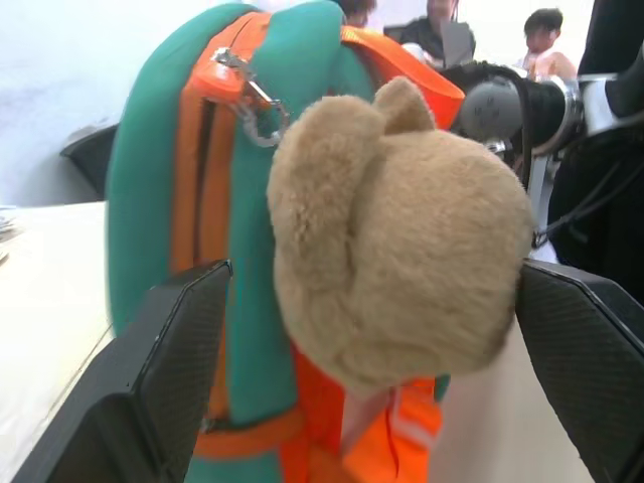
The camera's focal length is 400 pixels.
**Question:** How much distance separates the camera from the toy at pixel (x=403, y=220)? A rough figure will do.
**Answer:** 9 centimetres

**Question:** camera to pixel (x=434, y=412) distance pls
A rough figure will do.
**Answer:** 22 centimetres

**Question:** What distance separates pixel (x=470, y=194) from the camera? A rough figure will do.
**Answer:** 9 centimetres

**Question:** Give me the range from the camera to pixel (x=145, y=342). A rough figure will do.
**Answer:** 6 centimetres

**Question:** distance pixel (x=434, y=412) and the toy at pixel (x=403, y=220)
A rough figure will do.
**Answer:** 17 centimetres

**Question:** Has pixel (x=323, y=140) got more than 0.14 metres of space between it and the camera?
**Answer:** no

